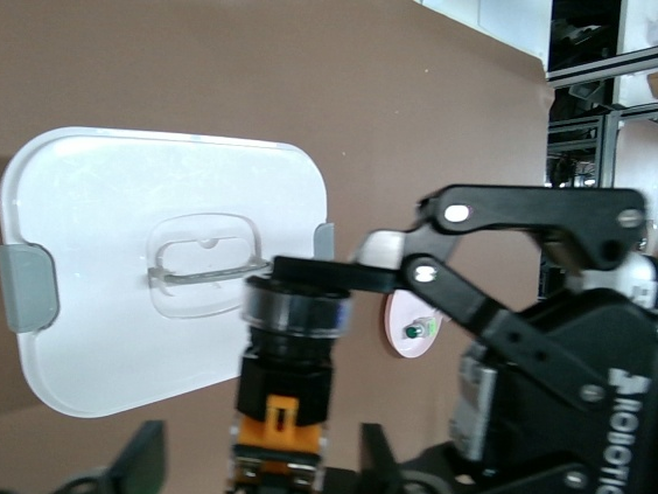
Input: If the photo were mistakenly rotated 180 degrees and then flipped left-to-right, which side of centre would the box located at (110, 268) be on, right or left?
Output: left
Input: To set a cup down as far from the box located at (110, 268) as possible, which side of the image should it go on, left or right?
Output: right
